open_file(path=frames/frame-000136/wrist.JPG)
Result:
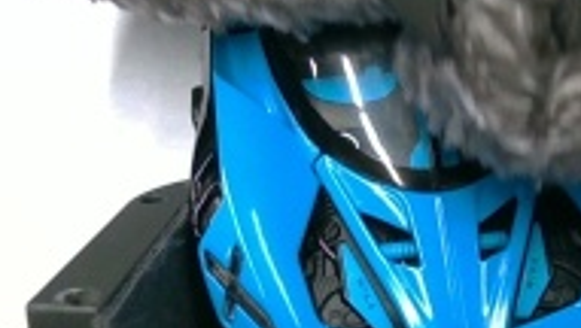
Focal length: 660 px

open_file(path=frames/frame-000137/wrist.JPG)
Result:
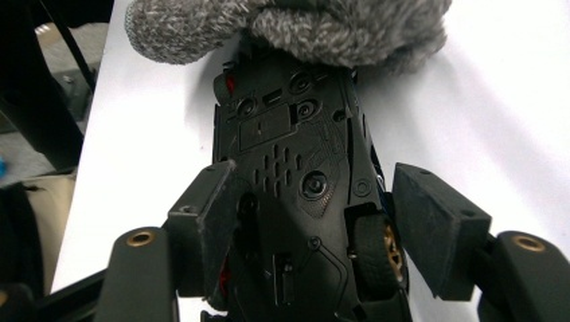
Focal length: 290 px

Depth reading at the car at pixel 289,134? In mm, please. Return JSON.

{"value_mm": 100}

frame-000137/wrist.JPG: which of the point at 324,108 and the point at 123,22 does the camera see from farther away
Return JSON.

{"value": "point at 123,22"}

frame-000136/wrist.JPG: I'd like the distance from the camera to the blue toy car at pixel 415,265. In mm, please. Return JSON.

{"value_mm": 75}

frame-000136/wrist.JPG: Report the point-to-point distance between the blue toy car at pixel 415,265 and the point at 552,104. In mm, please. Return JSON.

{"value_mm": 24}

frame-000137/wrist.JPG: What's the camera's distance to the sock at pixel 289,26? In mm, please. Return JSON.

{"value_mm": 111}

